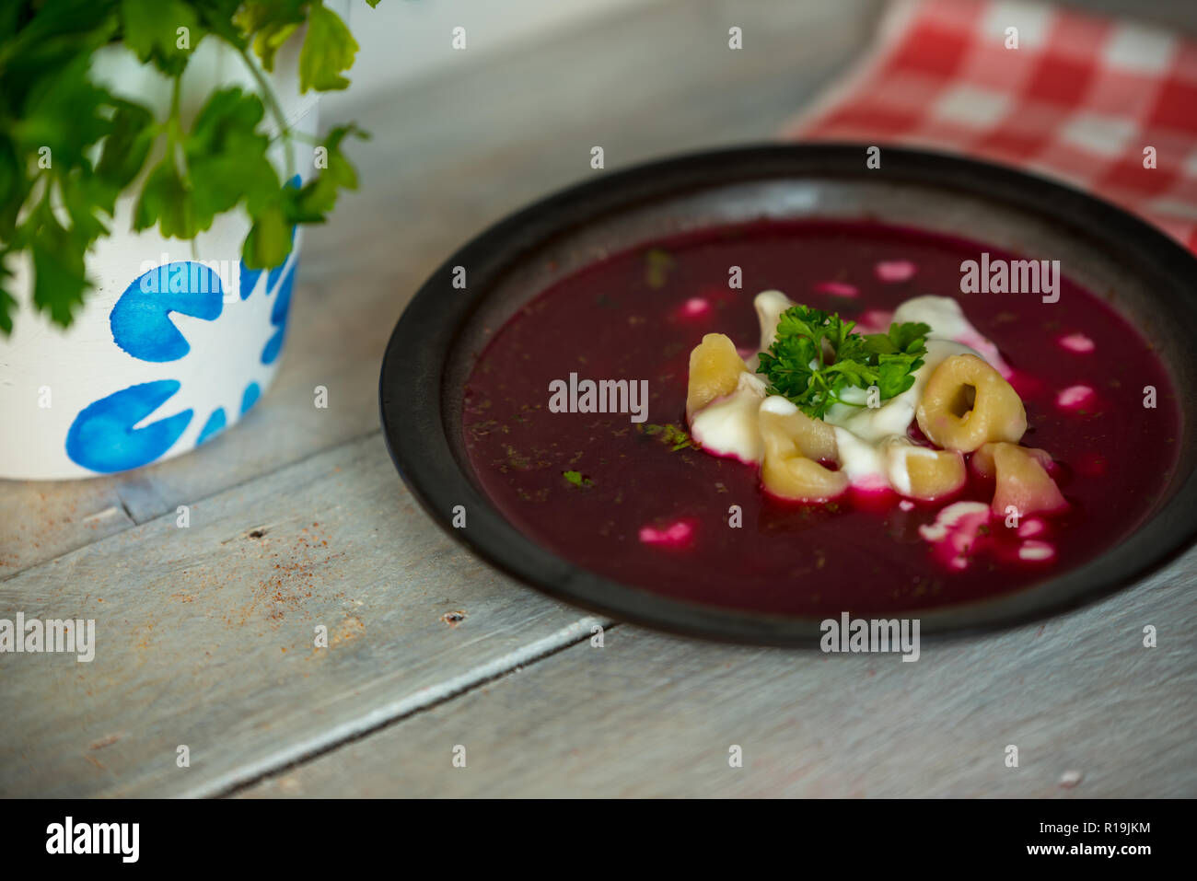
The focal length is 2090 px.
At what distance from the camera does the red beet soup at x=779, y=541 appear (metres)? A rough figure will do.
0.51 m
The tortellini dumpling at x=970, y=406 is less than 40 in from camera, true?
Yes
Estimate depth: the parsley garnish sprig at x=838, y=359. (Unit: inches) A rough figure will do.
21 in
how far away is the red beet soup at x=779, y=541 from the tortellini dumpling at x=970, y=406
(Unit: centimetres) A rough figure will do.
7 cm
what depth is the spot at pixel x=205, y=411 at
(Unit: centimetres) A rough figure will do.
57 cm
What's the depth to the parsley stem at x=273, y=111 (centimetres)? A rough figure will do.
52 cm
